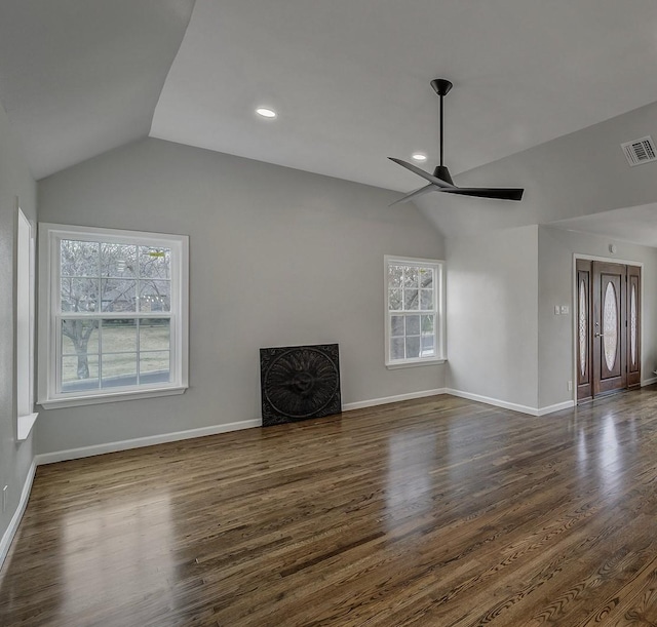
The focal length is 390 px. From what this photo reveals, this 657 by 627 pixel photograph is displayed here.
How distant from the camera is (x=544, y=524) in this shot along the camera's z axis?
2.42 meters

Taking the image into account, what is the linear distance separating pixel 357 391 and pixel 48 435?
3404 mm

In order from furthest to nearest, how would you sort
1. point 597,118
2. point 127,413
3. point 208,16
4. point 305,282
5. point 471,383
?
point 471,383, point 305,282, point 127,413, point 597,118, point 208,16

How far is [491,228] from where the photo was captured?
17.4 ft

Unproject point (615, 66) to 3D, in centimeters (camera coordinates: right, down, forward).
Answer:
(185, -160, 250)

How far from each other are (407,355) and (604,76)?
393 cm

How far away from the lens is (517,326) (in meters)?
5.05

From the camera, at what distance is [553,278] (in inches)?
198

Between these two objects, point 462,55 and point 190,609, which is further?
point 462,55

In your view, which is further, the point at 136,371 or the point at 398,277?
the point at 398,277

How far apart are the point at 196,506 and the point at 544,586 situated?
2.14 metres

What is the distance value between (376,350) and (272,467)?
2.44 m

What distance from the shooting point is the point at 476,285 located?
561cm

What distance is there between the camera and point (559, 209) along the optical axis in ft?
14.4

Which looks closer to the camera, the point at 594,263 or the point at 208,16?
the point at 208,16

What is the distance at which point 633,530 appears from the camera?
7.70 feet

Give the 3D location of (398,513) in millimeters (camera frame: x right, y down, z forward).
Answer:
(467, 1328, 2570)

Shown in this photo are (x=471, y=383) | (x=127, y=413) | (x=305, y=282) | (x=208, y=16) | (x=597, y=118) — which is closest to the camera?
(x=208, y=16)

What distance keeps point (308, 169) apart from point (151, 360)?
2.83 m

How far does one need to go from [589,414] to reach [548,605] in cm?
395

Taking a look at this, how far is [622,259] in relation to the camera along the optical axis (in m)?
6.11

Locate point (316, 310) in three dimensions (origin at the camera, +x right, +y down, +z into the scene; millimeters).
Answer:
(-149, -39, 4902)

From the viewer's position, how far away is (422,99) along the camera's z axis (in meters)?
3.00
